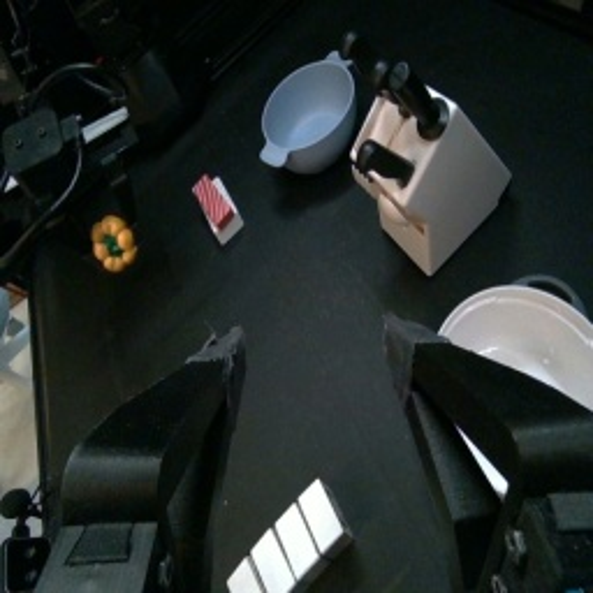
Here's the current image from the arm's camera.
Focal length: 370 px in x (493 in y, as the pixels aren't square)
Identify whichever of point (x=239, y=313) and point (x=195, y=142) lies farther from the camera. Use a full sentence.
Between point (x=239, y=313) and point (x=195, y=142), the object deeper in the scene is point (x=195, y=142).
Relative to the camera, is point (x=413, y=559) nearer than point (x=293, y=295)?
Yep
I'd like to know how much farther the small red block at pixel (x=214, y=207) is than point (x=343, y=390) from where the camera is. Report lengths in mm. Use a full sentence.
The extra depth of the small red block at pixel (x=214, y=207) over point (x=343, y=390) is 169mm.
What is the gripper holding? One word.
Nothing
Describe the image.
A robot gripper is open above a dark table with a knife block, a blue bowl, a white pot or bowl, an orange pepper-like item and some small blocks.
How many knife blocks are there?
Just one
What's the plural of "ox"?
Oxen
